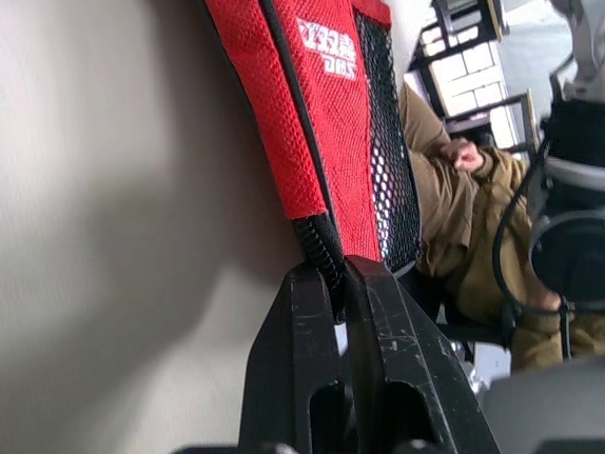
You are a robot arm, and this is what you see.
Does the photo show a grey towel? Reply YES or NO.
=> NO
which is deeper the point at x=114, y=249 or the case at x=325, y=50
Use a full sentence.
=> Of the pair the point at x=114, y=249 and the case at x=325, y=50, the one farther out is the case at x=325, y=50.
